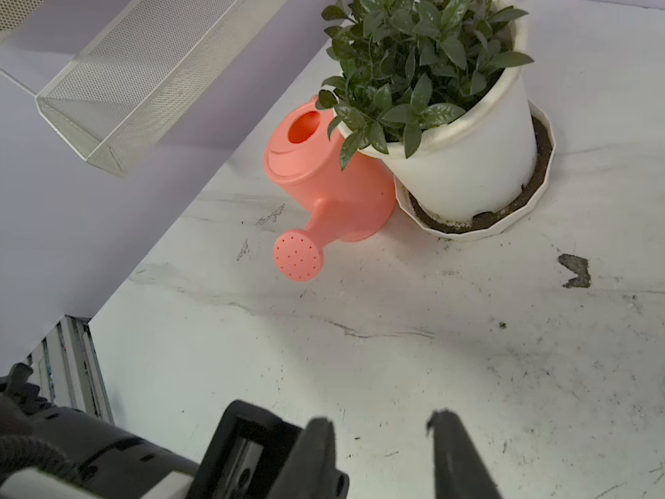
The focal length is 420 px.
**Okay so which is closer to the fingers, the plant pot at pixel x=468, y=171 or the pink watering can?**
plant pot

